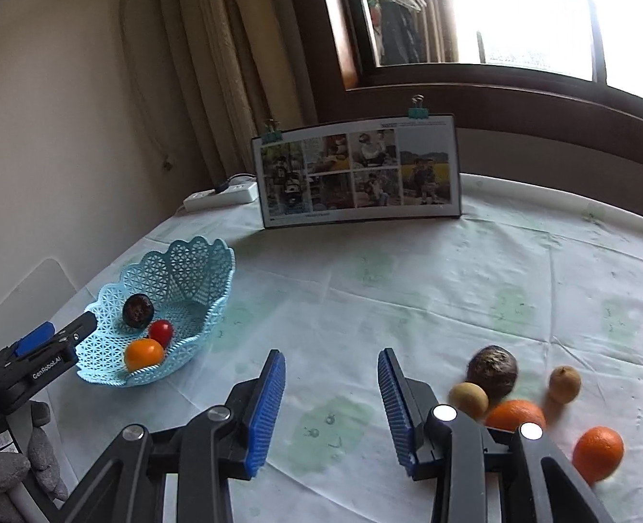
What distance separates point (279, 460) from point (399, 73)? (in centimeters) 93.1 cm or so.
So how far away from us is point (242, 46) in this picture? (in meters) I'd estimate 0.665 m.
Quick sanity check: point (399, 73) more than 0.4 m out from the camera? yep
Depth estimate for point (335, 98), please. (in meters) The depth is 0.778 m.
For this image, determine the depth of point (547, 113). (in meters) The camera is 0.477 m from point (547, 113).
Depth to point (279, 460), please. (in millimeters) It's roughly 166 mm from the lens.
